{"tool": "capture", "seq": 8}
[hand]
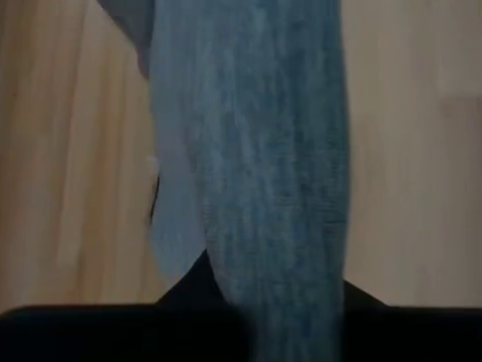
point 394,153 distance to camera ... 0.29m.
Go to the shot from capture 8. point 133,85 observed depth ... 0.32m.
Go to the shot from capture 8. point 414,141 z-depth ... 0.29m.
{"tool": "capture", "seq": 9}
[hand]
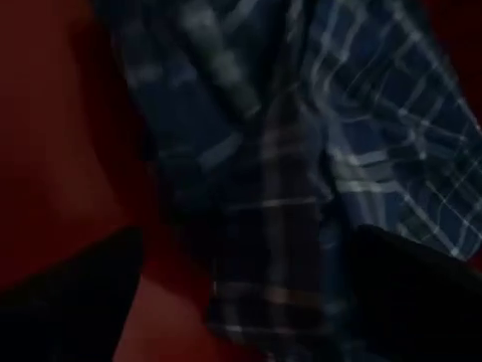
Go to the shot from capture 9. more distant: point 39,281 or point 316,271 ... Point 316,271.
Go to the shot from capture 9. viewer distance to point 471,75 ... 0.31m.
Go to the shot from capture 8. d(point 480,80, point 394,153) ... 0.10m.
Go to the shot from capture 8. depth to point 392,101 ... 0.30m.
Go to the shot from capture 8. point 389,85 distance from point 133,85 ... 0.24m.
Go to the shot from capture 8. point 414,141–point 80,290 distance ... 0.33m.
